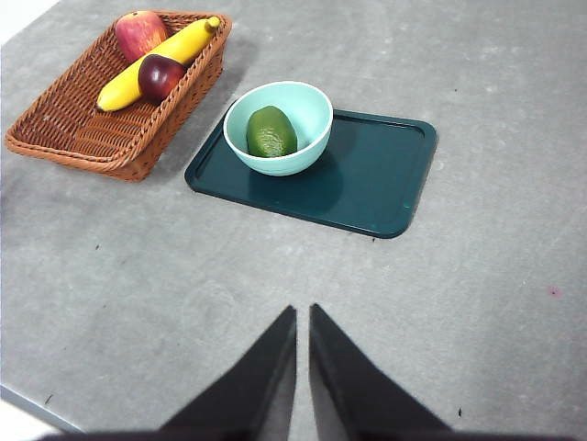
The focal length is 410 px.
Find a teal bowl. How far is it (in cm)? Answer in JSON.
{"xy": [312, 118], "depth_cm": 47.7}
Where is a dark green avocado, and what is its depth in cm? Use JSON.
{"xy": [271, 132], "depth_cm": 45.3}
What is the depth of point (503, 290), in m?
0.36
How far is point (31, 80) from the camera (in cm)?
68.3
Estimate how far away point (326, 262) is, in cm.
40.6
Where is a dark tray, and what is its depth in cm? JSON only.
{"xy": [376, 175], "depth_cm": 45.6}
